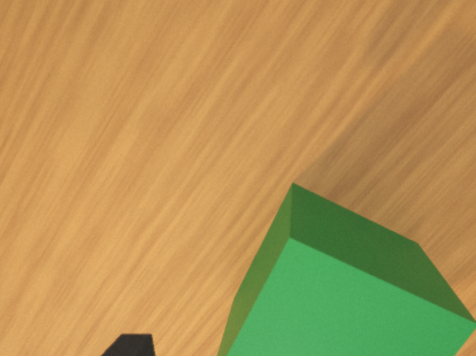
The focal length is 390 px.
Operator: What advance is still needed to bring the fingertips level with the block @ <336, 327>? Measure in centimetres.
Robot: 1.7cm
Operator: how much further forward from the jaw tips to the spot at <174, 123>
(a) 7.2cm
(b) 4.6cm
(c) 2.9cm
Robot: (a)
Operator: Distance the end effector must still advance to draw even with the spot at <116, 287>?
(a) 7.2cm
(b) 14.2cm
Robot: (a)
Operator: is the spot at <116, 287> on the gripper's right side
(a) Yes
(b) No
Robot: (b)
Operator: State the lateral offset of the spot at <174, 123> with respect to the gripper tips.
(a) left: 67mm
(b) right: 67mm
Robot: (a)
